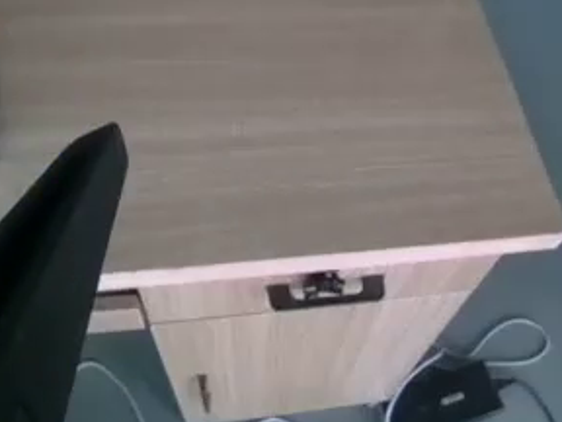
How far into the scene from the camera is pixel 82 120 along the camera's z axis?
1.667 feet

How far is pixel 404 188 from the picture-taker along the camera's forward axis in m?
0.505

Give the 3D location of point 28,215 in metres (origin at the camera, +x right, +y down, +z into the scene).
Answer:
(-0.038, 0.001, 0.098)

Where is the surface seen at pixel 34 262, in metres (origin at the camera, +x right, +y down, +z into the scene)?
(-0.034, 0.007, 0.090)

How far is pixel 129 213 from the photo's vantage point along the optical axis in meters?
0.473

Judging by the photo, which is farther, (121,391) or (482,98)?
(121,391)

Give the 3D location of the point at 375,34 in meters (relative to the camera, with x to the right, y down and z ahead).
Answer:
(0.089, -0.166, 0.581)

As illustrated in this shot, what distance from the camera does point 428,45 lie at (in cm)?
57.9

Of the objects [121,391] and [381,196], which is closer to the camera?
[381,196]

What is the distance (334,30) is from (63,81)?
24.1 cm

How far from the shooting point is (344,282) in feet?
1.820

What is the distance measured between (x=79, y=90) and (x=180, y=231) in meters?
0.154

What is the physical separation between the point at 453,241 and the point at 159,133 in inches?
9.69

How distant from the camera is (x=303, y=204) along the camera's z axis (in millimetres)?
489

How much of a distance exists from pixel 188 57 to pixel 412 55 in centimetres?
20.2

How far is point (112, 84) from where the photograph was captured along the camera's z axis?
0.527m

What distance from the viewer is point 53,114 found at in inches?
20.01

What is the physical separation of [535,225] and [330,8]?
0.273 metres

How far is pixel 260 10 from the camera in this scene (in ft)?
1.912

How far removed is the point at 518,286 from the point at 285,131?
845mm
